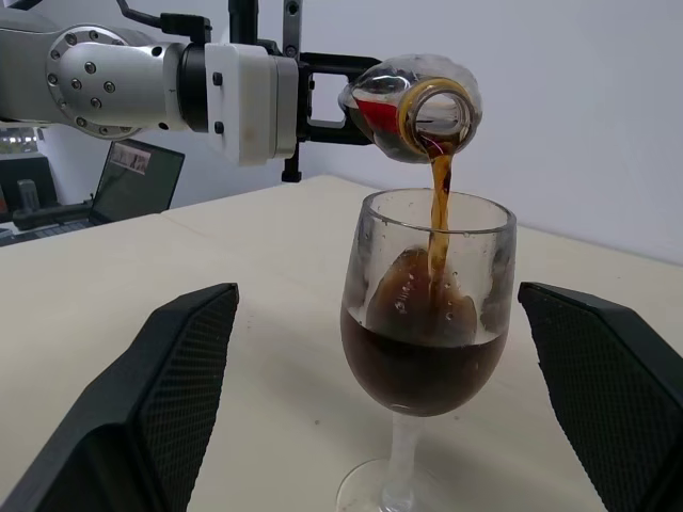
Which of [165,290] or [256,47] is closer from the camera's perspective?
[256,47]

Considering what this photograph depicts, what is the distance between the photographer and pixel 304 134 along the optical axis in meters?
0.232

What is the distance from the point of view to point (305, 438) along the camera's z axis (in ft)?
0.849

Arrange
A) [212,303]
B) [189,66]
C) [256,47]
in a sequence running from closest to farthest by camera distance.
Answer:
[212,303], [256,47], [189,66]

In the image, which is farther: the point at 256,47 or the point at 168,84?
the point at 168,84

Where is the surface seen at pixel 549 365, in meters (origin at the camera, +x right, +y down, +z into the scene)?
(0.045, 0.023, 0.089)

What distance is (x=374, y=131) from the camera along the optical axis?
19.4 cm

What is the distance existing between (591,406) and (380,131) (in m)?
0.144

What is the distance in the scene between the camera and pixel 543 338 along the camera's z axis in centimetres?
9.2

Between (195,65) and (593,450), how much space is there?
225mm

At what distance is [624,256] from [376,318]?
513mm

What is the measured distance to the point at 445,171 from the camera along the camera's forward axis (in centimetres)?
17.0

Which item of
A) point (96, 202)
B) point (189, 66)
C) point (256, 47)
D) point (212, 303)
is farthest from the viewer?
point (96, 202)

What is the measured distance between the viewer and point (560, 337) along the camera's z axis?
3.34 inches

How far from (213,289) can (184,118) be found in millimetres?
164

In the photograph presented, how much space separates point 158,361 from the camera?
0.209 ft

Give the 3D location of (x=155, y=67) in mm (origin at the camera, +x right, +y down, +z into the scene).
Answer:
(-91, -95, 209)

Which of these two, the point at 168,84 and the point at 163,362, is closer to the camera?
the point at 163,362

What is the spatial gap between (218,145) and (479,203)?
11.9 centimetres

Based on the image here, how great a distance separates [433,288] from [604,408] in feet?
0.270

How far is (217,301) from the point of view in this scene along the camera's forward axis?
0.285ft

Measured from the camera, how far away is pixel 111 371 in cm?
6.3

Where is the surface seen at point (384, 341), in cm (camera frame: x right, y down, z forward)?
(1.8, 3.3, 16.0)
